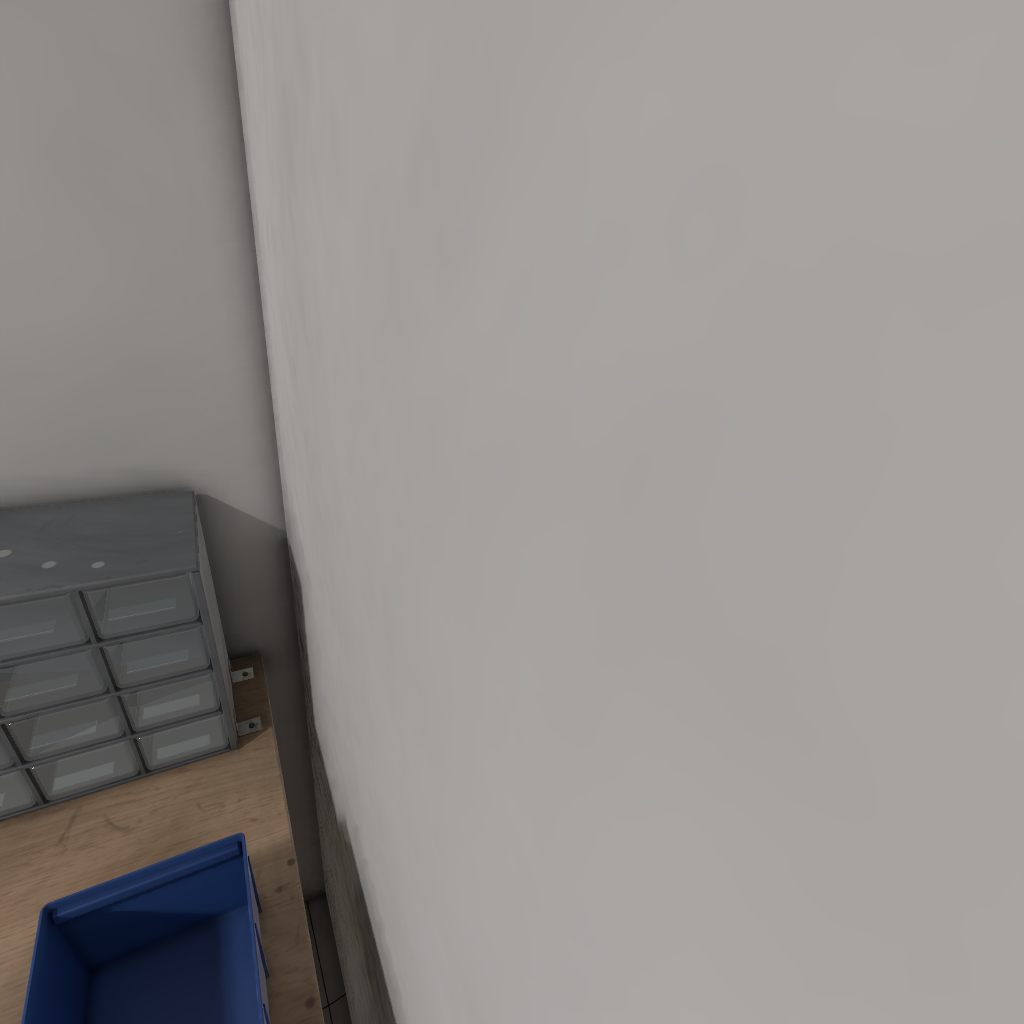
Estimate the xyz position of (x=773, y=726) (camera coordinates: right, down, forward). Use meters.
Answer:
(0.035, 0.029, 0.074)

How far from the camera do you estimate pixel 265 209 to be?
46.1cm

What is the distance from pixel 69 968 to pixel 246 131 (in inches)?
29.52

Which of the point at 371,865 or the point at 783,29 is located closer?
the point at 783,29

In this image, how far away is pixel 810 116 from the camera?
0.190ft

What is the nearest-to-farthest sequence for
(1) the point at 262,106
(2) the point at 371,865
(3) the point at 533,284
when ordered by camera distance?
1. (3) the point at 533,284
2. (1) the point at 262,106
3. (2) the point at 371,865

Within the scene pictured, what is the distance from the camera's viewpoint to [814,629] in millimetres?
66

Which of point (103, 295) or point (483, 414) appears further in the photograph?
point (103, 295)

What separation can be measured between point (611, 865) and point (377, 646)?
21.4 cm

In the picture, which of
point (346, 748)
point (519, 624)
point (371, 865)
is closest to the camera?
point (519, 624)

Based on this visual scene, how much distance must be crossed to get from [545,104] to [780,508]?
0.08 metres

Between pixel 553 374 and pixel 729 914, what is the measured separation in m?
0.10

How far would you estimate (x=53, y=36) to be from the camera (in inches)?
17.37

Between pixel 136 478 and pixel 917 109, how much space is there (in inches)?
29.87

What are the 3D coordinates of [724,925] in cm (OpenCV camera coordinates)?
(3.4, 6.6, 8.8)

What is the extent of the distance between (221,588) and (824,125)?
2.770 ft

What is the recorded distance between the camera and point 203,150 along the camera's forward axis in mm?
518

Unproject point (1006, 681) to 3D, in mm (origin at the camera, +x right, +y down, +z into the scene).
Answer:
(45, 15, 50)

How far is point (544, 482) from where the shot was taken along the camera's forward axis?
0.386 ft

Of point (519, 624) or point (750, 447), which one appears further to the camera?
point (519, 624)

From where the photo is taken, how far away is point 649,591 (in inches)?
3.63

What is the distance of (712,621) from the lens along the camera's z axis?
3.17 inches

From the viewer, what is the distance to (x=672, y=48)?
7.2cm
